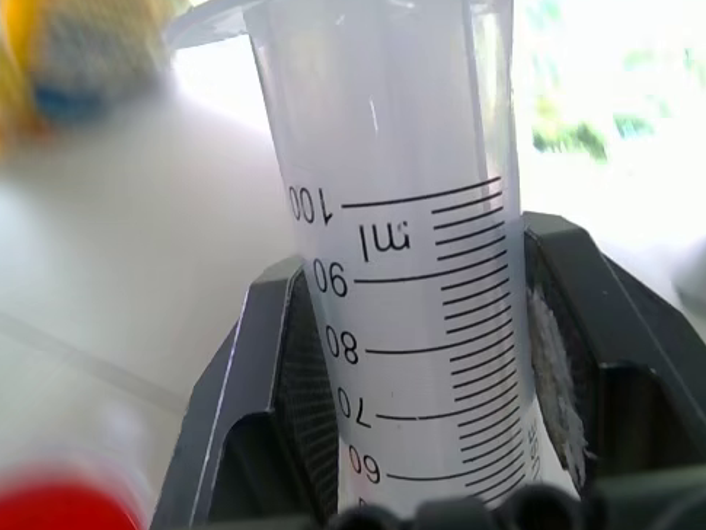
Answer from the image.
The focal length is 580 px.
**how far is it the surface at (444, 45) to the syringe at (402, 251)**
27 millimetres

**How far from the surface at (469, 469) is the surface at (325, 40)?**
65 millimetres

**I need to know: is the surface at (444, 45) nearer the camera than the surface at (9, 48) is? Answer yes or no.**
yes

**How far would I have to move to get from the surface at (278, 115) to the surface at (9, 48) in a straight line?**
422 millimetres

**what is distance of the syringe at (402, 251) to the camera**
75 millimetres

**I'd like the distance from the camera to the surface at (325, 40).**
71 millimetres

